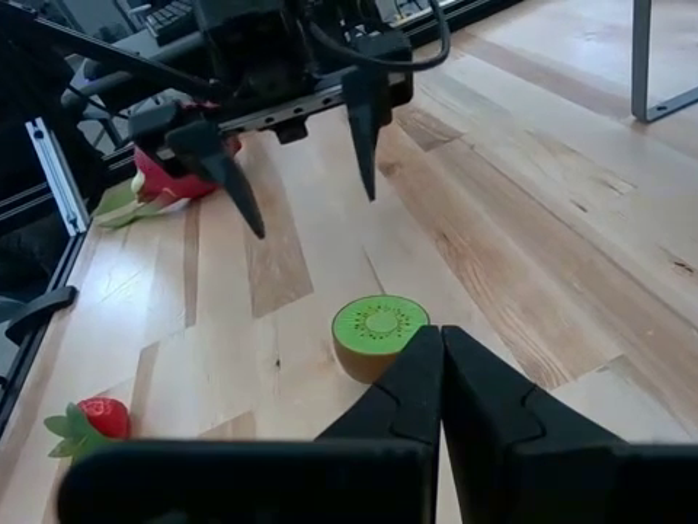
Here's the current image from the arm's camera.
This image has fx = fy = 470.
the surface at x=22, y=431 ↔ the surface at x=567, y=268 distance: 369 mm
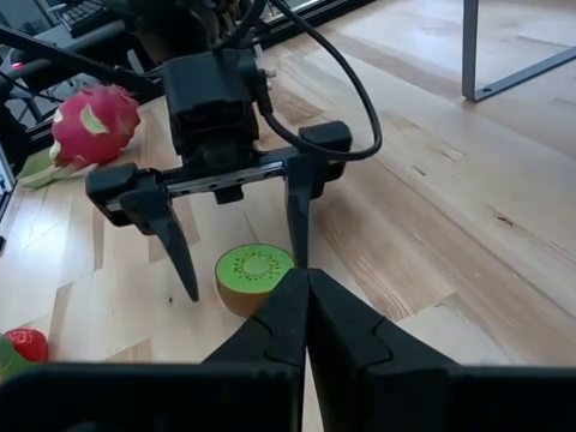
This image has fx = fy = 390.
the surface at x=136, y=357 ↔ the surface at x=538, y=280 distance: 246 mm
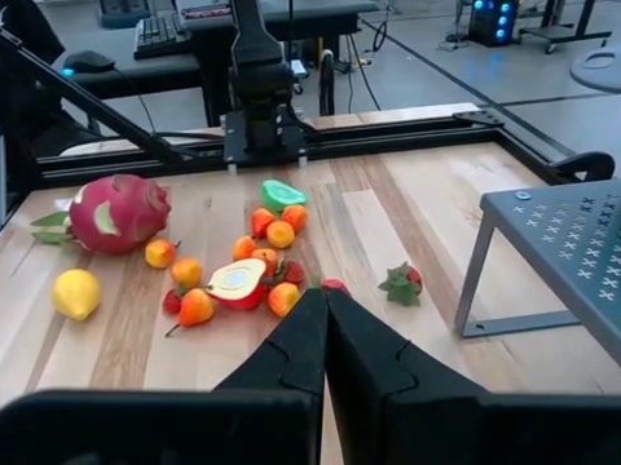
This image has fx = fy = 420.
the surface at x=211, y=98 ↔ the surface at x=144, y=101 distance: 160 mm
